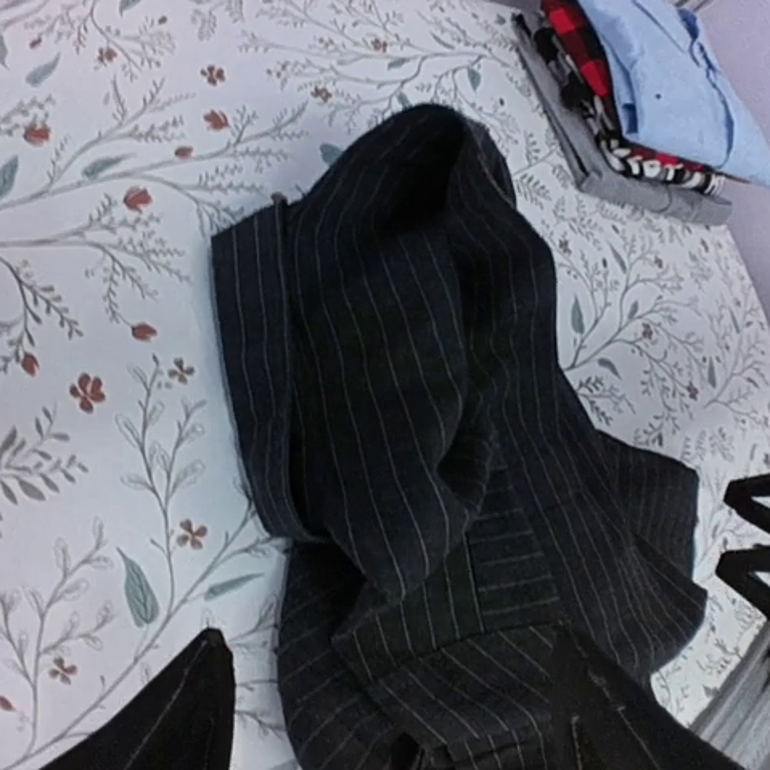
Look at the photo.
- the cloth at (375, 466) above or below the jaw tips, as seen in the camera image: above
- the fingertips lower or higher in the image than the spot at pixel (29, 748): higher
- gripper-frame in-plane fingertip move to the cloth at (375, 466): left 0.3 in / down 1.2 in
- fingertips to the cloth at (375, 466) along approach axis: 4.3 in
